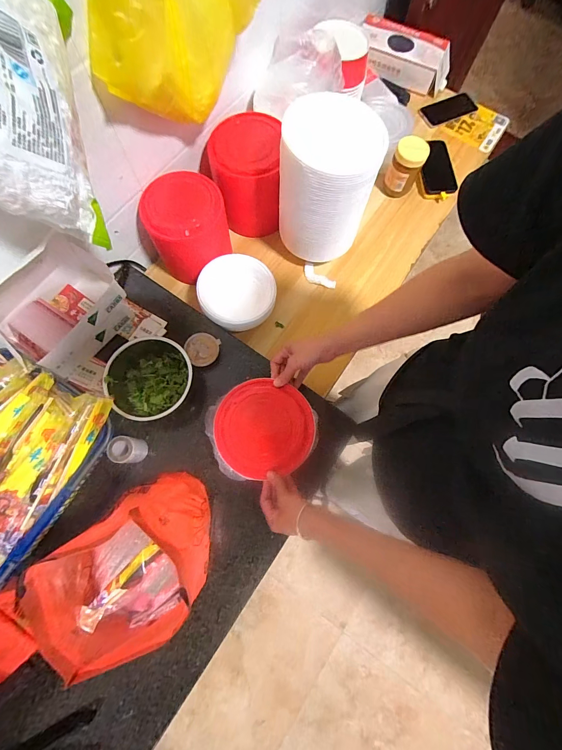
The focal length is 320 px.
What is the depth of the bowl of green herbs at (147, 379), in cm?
56.6
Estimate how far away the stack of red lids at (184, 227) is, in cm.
65.2
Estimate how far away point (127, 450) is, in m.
0.519
